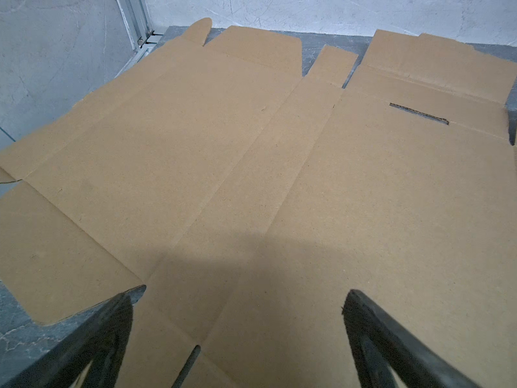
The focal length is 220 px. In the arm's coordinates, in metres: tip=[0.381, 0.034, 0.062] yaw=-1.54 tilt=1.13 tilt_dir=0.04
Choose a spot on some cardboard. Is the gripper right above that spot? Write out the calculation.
Cardboard: at (271, 190)
Going straight down, the gripper lands at: (238, 325)
Offset right in the picture ~ 0.030 m
Offset up in the picture ~ 0.090 m
Picture right, in the arm's axes = (cos(yaw), sin(yaw)) = (cos(-1.54), sin(-1.54)) = (0.031, -1.000)
Picture up, in the arm's axes = (-sin(yaw), cos(yaw)) = (1.000, 0.031)
Move = offset right * picture right + offset up * picture up = 0.030 * (0.031, -1.000) + 0.090 * (1.000, 0.031) = (0.091, -0.027) m
New position = tip + move = (0.381, 0.034) + (0.091, -0.027) = (0.472, 0.007) m
Distance to move = sqrt(0.091**2 + (-0.027)**2) = 0.095 m
Lined up (within 0.02 m)? 0.095 >= 0.02, so no
